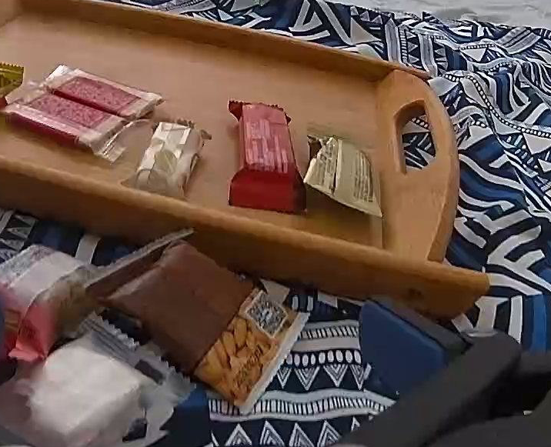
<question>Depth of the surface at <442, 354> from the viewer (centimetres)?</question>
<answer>The depth is 9.3 centimetres.</answer>
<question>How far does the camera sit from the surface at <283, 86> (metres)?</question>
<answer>Roughly 0.395 metres.</answer>
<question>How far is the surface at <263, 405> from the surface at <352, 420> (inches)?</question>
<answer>The distance is about 1.2 inches.</answer>
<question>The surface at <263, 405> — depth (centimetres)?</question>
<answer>Maybe 19.0 centimetres.</answer>
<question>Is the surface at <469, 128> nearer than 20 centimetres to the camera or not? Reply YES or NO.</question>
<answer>NO</answer>
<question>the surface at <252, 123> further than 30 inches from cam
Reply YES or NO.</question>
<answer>NO</answer>
